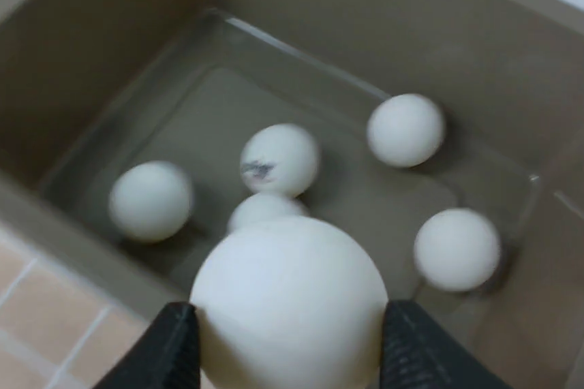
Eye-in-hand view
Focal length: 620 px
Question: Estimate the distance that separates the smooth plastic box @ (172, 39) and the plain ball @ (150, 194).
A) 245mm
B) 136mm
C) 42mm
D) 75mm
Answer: B

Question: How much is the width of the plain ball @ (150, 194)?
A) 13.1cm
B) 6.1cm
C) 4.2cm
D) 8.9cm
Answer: C

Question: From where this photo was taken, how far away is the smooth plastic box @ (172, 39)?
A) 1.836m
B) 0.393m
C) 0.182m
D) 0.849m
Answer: B

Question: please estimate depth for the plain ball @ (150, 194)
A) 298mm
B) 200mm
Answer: A

